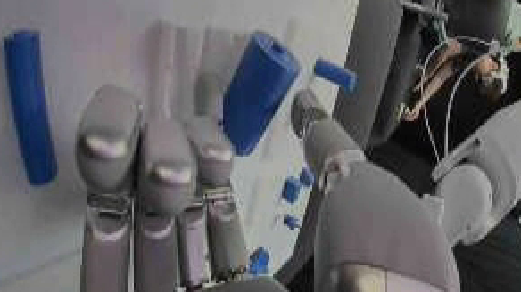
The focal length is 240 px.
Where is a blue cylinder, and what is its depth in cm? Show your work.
Location: (259, 86)
Edges: (230, 84), (278, 108)
Size in pixels = sqrt((278 - 230)**2 + (108 - 84)**2) = 54 px
Physical size ~ 3.1 cm
Distance = focal length * physical size / size in pixels = 240 * 3.1 / 54 = 13.8 cm
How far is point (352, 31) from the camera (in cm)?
30.5
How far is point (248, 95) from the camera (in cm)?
13.7
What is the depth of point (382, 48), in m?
0.473
